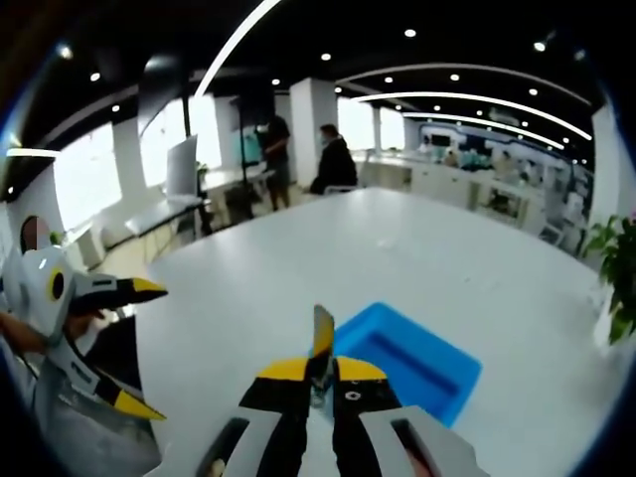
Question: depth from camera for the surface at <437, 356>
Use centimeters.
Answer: 21 cm

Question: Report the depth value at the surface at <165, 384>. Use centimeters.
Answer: 20 cm

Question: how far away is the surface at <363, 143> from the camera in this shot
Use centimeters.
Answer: 485 cm

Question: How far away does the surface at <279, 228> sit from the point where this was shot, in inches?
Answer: 26 in

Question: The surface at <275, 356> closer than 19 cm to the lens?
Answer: No

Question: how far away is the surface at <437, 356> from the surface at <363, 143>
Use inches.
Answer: 220 in

